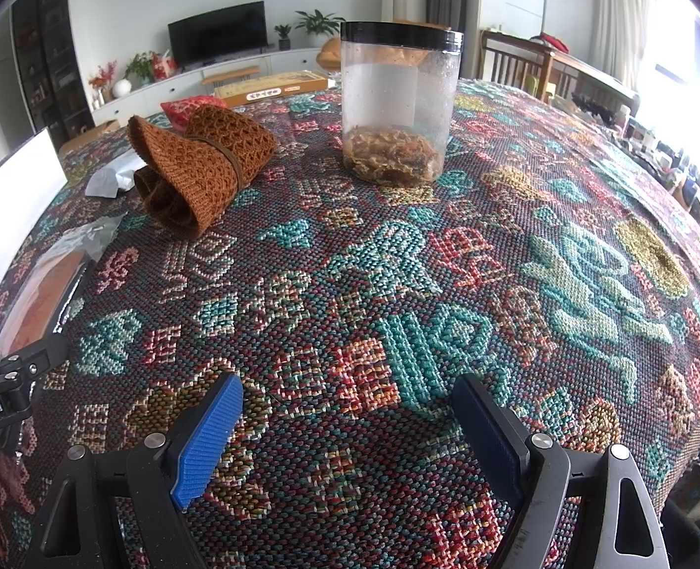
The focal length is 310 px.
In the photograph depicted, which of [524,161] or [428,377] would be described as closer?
[428,377]

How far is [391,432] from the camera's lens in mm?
105

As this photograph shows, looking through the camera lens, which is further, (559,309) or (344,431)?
(559,309)

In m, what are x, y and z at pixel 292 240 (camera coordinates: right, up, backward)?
(-0.033, 0.026, -0.176)

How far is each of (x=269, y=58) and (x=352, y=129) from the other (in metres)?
2.672

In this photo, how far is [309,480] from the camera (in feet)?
0.303

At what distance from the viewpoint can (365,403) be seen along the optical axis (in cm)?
11.3

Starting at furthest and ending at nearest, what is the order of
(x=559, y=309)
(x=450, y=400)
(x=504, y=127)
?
(x=504, y=127), (x=559, y=309), (x=450, y=400)

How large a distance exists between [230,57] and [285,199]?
112.61 inches

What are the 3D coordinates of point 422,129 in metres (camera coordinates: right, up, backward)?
(0.050, 0.107, -0.188)

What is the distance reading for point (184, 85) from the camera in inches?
76.89

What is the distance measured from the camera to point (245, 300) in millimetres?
147

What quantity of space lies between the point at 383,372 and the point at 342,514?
6.0 cm

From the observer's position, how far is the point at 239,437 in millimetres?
102

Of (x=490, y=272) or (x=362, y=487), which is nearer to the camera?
(x=362, y=487)

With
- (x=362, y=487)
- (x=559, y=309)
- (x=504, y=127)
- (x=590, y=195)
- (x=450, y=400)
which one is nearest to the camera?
(x=362, y=487)

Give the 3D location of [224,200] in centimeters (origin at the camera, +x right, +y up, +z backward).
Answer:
(-8.2, 5.5, -18.4)

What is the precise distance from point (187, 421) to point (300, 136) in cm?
28.4

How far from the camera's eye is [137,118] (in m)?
0.133

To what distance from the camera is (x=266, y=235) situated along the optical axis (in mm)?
180

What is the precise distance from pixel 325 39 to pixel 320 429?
9.701 ft

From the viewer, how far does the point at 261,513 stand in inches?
3.24

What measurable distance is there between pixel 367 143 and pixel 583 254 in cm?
17.4
